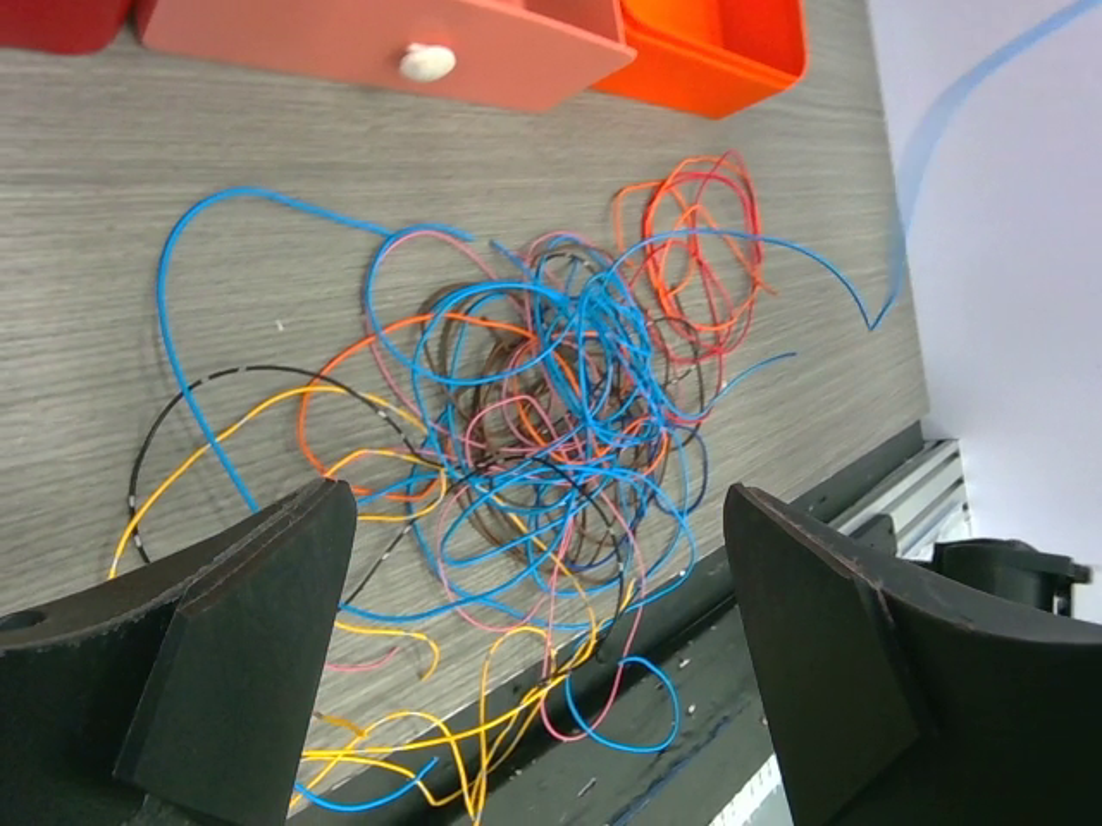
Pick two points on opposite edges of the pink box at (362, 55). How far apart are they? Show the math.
True span ≈ 17.4 cm
Edge pixels: (190, 55), (632, 55)
Span in pixels = 632 - 190 = 442 px
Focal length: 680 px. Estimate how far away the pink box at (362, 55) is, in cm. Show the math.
Distance = focal length × true span / span in pixels = 680 × 17.4 / 442 = 26.8 cm
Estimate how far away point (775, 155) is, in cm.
50.3
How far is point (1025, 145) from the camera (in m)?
0.604
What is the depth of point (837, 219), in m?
0.565
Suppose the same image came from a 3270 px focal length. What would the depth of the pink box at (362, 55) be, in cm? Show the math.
Distance = focal length × true span / span in pixels = 3270 × 17.4 / 442 = 128.7 cm
